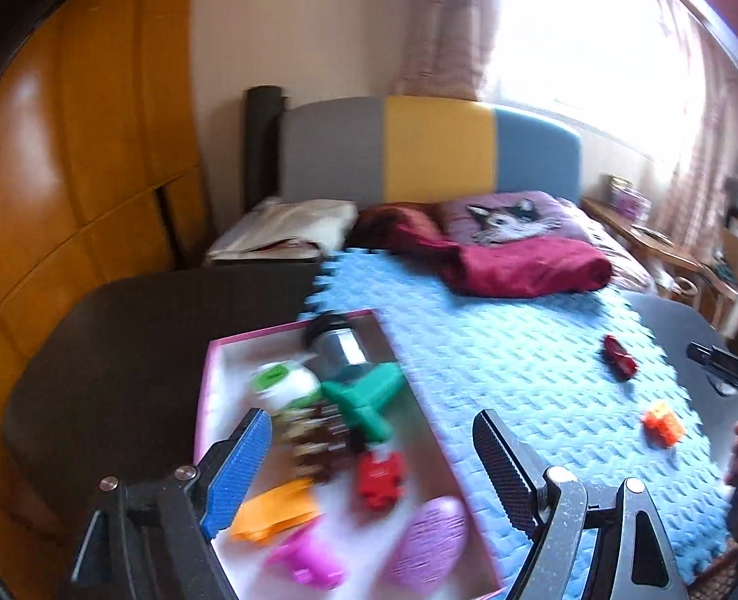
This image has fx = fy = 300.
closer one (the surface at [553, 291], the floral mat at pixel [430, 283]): No floral mat in view
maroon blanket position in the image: [523, 265]
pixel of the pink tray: [206, 379]
